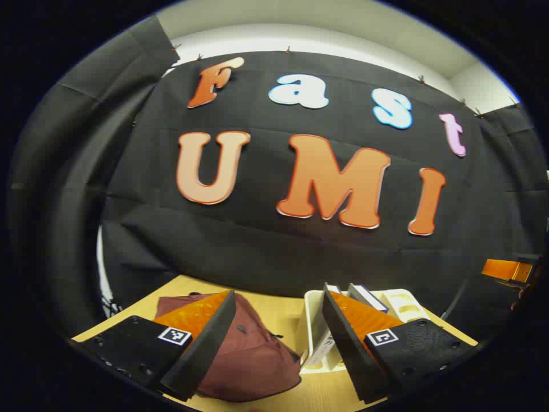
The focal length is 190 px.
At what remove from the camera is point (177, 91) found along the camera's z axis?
38.1cm

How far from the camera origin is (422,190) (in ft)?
1.190

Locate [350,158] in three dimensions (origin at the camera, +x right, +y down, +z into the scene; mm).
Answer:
(171, -121, 374)

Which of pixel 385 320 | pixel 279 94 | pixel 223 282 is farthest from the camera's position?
pixel 223 282

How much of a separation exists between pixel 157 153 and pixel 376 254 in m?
0.655

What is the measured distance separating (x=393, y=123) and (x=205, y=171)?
48.6 cm

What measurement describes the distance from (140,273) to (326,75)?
2.904 ft

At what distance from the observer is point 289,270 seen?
1.396 ft

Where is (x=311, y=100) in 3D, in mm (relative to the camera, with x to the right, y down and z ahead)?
(87, -282, 361)

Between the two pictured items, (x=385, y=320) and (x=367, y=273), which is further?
(x=367, y=273)

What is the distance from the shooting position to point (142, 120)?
39.0 centimetres

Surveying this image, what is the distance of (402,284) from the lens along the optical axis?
0.384m

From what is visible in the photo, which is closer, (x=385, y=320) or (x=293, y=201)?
(x=385, y=320)

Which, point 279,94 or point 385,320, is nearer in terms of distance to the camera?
point 385,320

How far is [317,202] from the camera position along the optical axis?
0.386 m

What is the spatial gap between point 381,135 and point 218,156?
1.322 ft

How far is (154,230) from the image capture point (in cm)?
44.3

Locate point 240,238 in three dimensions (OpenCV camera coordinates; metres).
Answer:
(-0.081, 0.087, 0.425)

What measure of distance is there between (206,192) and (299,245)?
0.259 m

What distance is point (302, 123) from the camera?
38.0 cm

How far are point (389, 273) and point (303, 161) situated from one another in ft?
1.302

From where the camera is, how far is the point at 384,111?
13.56 inches

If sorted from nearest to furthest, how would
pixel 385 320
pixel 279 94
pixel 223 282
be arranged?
1. pixel 385 320
2. pixel 279 94
3. pixel 223 282
